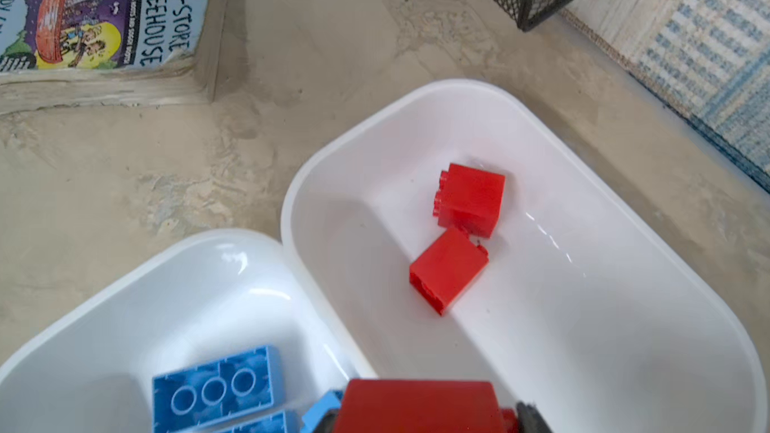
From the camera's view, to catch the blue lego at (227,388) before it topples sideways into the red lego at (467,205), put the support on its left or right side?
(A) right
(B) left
(A)
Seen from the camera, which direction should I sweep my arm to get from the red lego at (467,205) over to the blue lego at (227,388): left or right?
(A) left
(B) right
(A)
